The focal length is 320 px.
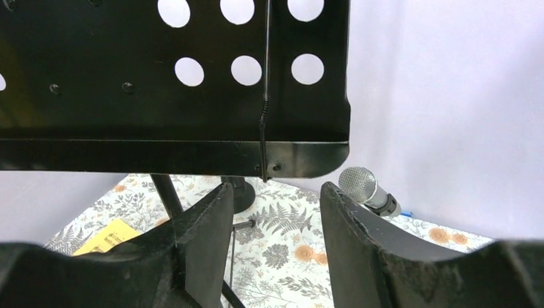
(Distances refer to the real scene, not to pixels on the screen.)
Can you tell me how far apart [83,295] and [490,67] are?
58.9 cm

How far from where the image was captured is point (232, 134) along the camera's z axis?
256 mm

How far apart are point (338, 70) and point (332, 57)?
0.010 m

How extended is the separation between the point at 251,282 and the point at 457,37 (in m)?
0.570

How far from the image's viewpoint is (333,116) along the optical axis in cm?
23.4

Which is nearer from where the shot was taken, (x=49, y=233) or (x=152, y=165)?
(x=152, y=165)

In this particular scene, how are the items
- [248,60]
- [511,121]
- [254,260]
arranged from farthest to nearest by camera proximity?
[254,260] → [511,121] → [248,60]

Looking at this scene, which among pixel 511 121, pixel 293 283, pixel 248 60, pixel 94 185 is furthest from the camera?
pixel 94 185

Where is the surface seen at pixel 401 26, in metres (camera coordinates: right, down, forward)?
(0.210, -0.206, 0.503)

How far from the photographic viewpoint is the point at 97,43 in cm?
22.7

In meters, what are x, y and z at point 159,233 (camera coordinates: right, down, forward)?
(-0.031, 0.022, 0.087)

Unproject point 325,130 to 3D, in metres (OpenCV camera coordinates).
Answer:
(0.041, -0.018, 0.242)

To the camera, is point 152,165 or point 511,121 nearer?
point 152,165

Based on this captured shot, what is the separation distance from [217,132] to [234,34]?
0.268 feet

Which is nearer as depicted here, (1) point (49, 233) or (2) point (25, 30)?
(2) point (25, 30)

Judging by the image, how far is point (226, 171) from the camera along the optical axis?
0.789 feet

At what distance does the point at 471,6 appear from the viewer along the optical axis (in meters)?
0.446

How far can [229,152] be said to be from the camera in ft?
0.825

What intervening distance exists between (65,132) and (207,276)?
0.254 m

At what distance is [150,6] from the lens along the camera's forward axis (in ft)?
0.674

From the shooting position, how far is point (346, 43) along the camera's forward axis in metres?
0.202

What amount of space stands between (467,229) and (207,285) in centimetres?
73.8

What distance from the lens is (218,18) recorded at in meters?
0.203
